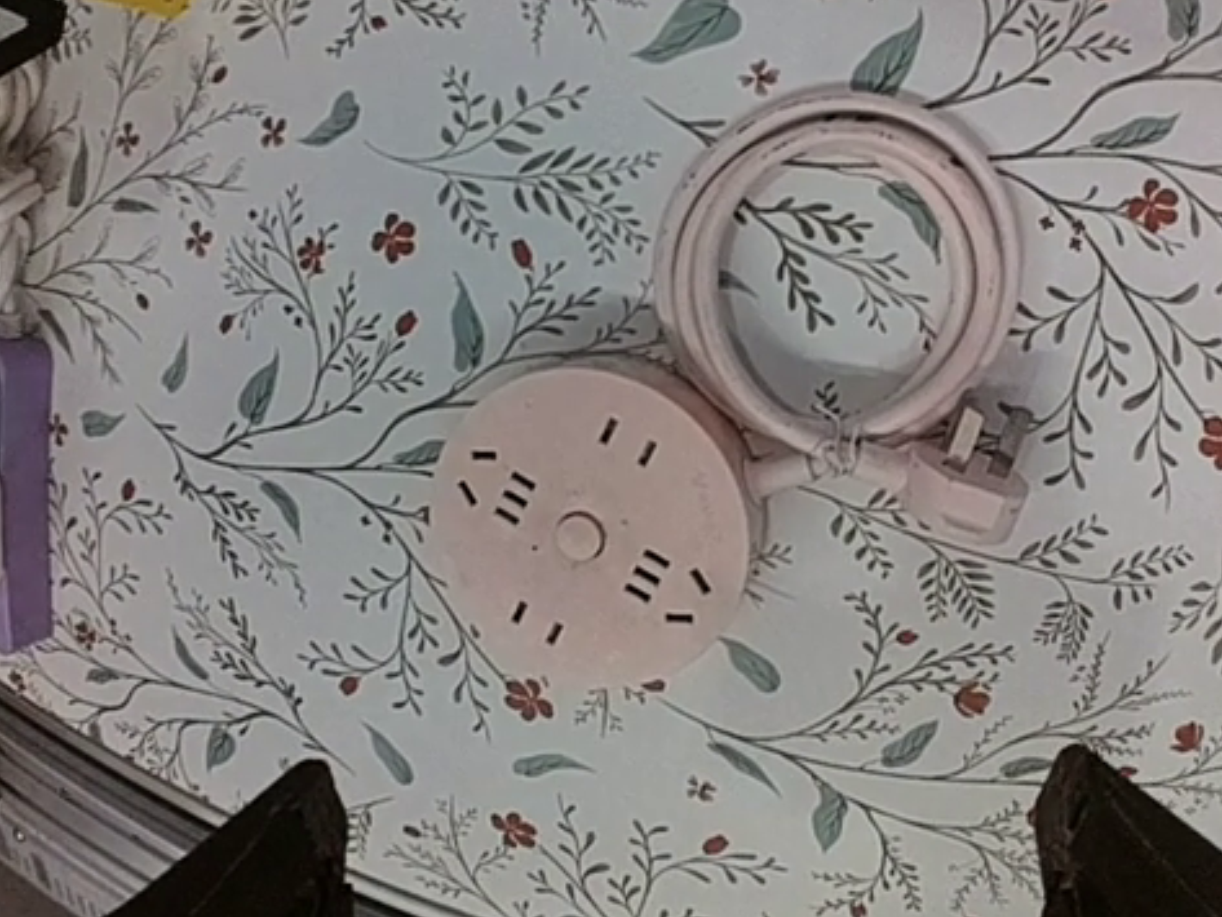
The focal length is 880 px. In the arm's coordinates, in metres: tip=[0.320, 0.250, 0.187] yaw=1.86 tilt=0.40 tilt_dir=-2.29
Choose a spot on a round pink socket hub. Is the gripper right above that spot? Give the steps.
Round pink socket hub: at (592, 517)
Spot straight below the gripper: (809, 486)
Error right in the image ≈ -0.061 m
Error up in the image ≈ -0.009 m
Image right, in the arm's axes = (cos(yaw), sin(yaw)) = (cos(1.86), sin(1.86)) = (-0.285, 0.958)
Image up, in the arm's axes = (-sin(yaw), cos(yaw)) = (-0.958, -0.285)
Move = error right × image right + error up × image up = -0.061 × (-0.285, 0.958) + (-0.009) × (-0.958, -0.285) = (0.026, -0.056) m
Goal = tip + move = (0.320, 0.250) + (0.026, -0.056) = (0.346, 0.194) m
Distance to move = √(0.026² + (-0.056)²) = 0.062 m
Lined up (within 0.02 m)? 0.062 ≥ 0.02, so no
